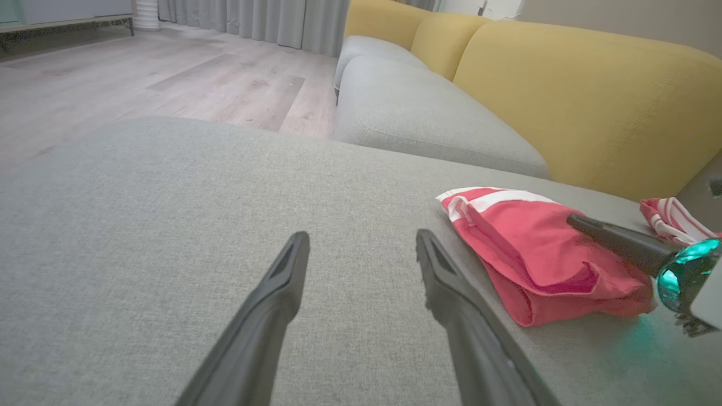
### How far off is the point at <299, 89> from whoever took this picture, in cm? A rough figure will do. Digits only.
194

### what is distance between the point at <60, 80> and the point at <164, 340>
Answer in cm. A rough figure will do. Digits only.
193

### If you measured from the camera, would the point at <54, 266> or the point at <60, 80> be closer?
point at <54, 266>

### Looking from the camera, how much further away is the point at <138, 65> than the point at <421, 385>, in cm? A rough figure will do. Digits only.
151

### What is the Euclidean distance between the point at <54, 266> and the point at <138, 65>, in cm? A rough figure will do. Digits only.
216

